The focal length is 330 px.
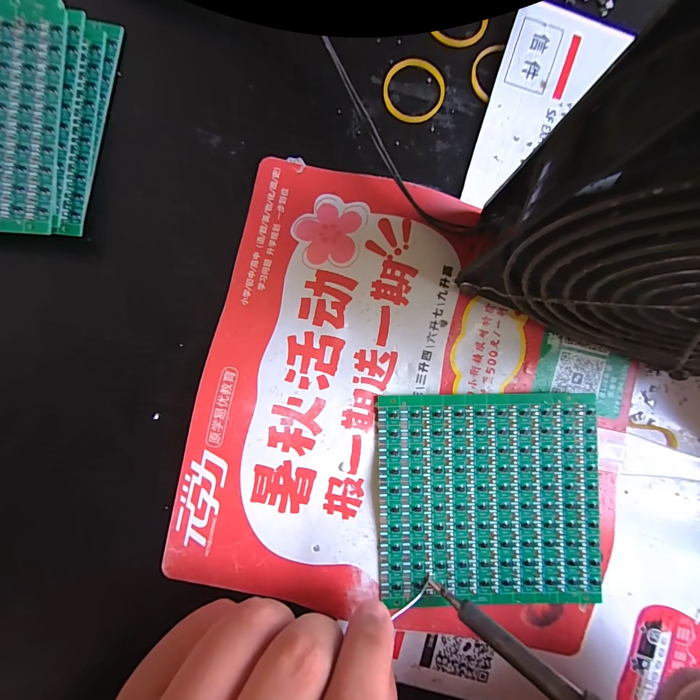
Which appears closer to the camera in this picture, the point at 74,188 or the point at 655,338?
the point at 655,338

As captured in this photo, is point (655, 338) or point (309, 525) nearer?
point (655, 338)

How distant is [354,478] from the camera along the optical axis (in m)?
0.151

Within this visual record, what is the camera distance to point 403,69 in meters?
0.160

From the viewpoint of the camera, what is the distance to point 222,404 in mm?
144

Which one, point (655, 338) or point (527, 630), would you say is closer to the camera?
point (655, 338)

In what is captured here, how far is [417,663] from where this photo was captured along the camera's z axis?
0.152m

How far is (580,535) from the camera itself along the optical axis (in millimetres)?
149

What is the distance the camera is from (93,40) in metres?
0.148

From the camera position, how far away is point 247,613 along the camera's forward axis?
0.362 feet

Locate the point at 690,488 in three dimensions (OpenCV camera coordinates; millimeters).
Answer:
(168, 68, 161)

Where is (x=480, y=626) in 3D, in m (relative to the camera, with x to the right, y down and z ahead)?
(0.051, 0.108, 0.128)

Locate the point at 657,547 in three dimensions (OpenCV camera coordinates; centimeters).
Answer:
(15.0, 9.6, 15.9)

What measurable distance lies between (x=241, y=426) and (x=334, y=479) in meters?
0.049

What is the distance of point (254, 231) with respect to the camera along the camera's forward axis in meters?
0.153

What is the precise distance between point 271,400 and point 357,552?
0.079m

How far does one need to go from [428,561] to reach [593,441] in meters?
0.093

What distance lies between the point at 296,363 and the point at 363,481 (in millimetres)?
63

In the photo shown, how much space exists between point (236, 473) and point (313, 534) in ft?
0.147

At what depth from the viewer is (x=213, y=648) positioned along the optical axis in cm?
10.2

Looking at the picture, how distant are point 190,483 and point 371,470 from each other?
81mm
